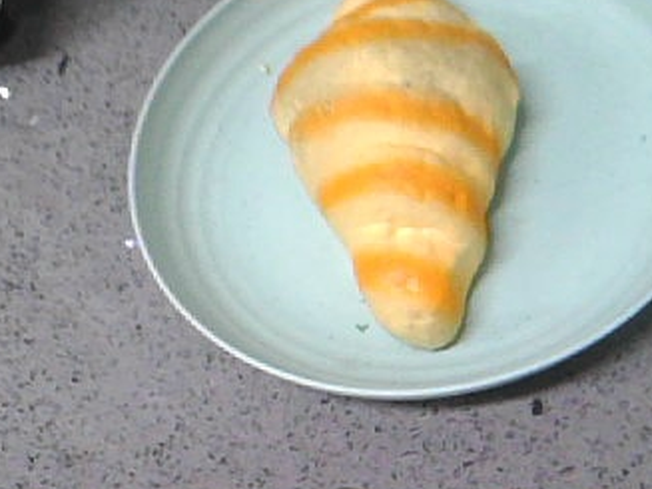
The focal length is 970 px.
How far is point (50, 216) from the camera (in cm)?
37.5
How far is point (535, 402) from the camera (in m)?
0.30
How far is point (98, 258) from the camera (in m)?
0.36
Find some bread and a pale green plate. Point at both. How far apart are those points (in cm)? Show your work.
Bread: at (399, 140), depth ≈ 30.7 cm
Pale green plate: at (627, 104), depth ≈ 34.2 cm
Offset across the image ≈ 8.3 cm
Depth offset = 34.2 − 30.7 = 3.5 cm
Distance = √(offset across the image² + depth offset²) = √(8.3² + 3.5²) = 9.0 cm
